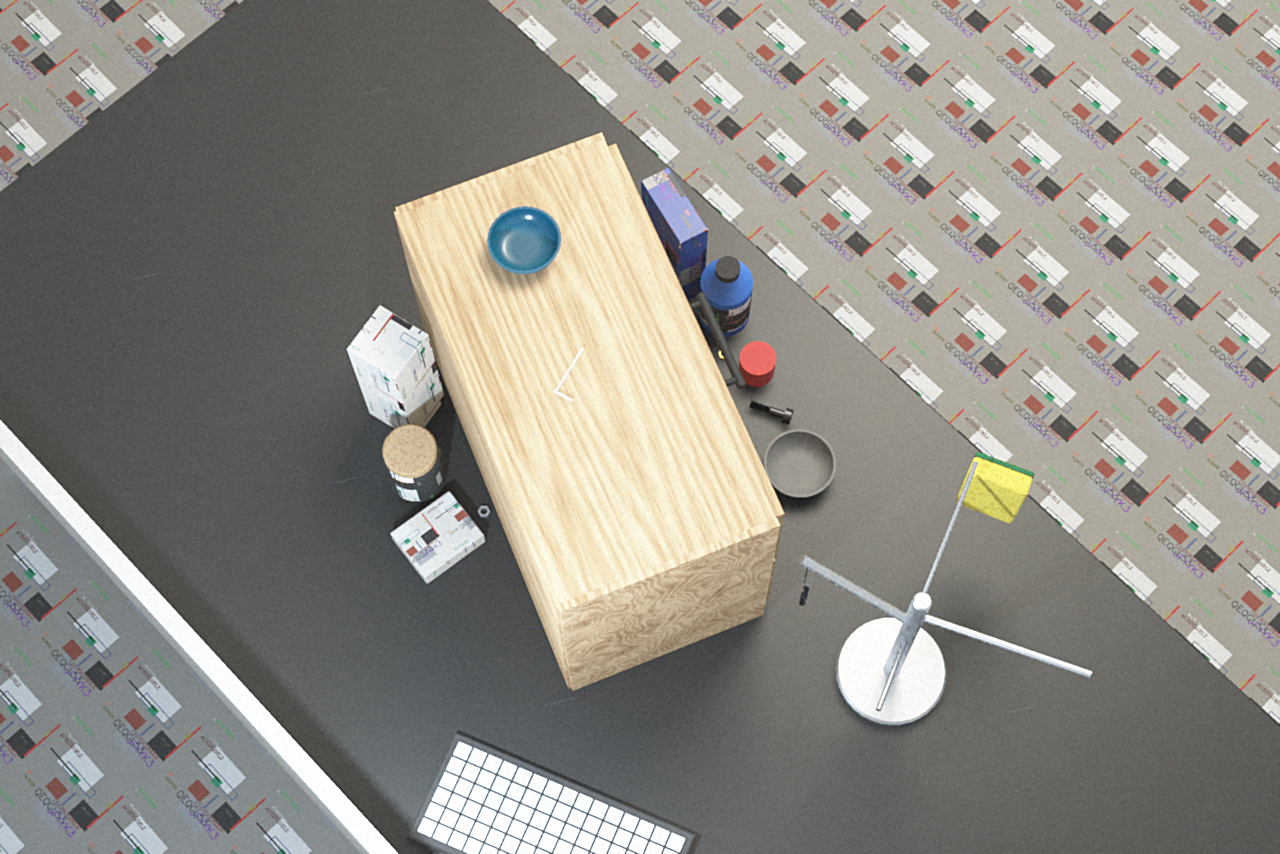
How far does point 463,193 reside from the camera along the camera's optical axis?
2258 mm

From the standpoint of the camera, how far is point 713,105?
11.400ft

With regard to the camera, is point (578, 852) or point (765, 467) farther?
point (765, 467)

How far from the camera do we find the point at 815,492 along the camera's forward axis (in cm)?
246.9

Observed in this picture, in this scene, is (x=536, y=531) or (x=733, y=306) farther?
(x=733, y=306)

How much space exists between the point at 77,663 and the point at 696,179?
1.26m

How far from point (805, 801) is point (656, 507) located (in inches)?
17.85

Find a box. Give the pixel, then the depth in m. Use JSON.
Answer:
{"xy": [438, 537], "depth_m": 2.451}

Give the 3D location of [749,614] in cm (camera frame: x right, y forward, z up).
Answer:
(12.8, 241.6, -22.0)

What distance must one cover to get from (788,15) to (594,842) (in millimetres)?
1708

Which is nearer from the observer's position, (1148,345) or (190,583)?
(190,583)

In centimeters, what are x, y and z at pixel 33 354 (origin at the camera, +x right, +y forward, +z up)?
(-75.5, 256.7, 9.0)

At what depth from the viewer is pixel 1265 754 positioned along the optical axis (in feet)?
7.81

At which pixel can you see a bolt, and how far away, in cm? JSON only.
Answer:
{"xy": [773, 411], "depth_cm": 251.9}

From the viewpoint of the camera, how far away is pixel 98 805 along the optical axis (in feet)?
10.05

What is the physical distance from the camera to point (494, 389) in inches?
85.70

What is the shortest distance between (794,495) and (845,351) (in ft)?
0.69

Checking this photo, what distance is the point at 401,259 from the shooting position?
2610 millimetres

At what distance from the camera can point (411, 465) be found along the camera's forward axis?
2407 mm
